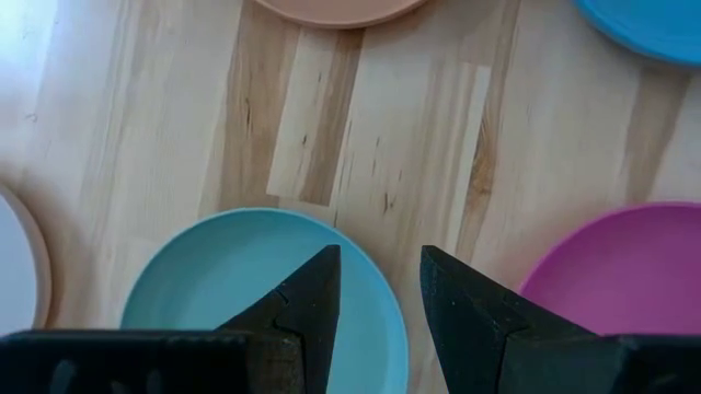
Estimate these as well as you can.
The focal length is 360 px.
<question>What distance is the mint plate at [219, 285] from the camera at? Give it in centimetres.</question>
<answer>24.1 cm from the camera.</answer>
<question>How far off is pixel [56, 194] from whoever took this picture? Give it in centimetres.</question>
<answer>Somewhere near 25.1 cm.</answer>
<question>In terms of distance from the camera, does pixel [441, 306] exceed pixel [516, 194]?</question>
<answer>no</answer>
<question>Tell me if pixel [177, 345] is farther away than pixel [348, 254].</question>
<answer>no</answer>
<question>What depth does the camera see pixel [574, 158] at? Give it in centimetres.</question>
<answer>That's 23.2 cm.</answer>
<question>The mint plate at [219, 285] is how far from pixel [177, 345]? Give it in centimetres.</question>
<answer>My estimate is 22.3 cm.</answer>
<question>Camera-to-pixel [659, 183] range? Give it in centimetres.</question>
<answer>Approximately 22.9 cm.</answer>
<question>Measure the straight-line distance from pixel [659, 183] to pixel [56, 194]. Give it in centimetres.</question>
<answer>Roughly 41.3 cm in a straight line.</answer>
